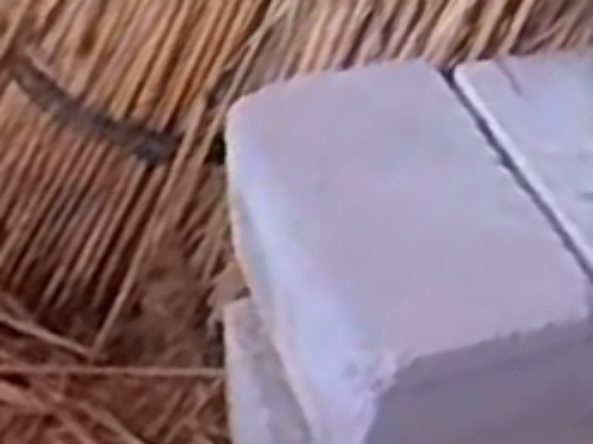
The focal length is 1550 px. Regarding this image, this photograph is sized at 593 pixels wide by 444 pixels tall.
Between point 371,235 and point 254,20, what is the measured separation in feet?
1.678

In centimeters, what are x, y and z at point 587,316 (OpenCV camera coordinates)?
(21.1, 6.9, 112.1)

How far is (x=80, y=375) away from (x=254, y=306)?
1.945ft

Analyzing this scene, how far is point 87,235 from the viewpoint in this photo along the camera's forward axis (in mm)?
1885

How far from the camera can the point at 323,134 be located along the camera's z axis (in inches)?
51.38

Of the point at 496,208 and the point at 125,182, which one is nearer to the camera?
the point at 496,208

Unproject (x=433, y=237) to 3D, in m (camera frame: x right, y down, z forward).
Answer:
(0.105, 0.012, 1.189)

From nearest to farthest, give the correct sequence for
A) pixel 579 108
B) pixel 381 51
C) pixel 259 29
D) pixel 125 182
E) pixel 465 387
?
pixel 465 387
pixel 579 108
pixel 381 51
pixel 259 29
pixel 125 182

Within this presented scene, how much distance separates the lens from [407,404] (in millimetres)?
1121

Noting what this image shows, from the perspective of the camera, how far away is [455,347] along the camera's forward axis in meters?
1.109

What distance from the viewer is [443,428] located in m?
1.159

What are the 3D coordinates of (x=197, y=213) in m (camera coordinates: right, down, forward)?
(-0.112, -0.010, 1.799)

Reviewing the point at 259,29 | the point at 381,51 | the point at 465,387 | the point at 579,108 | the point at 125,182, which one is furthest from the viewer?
the point at 125,182

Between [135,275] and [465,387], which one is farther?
[135,275]

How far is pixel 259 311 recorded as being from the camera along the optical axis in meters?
1.384

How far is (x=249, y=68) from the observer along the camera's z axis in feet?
5.461

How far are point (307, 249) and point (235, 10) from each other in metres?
0.518

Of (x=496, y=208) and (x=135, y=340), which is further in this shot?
(x=135, y=340)

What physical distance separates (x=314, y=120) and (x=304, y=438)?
266 millimetres

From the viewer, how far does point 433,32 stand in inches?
55.37

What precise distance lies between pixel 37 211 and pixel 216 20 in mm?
377

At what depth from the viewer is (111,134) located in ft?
5.987

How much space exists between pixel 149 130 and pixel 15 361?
0.360 metres
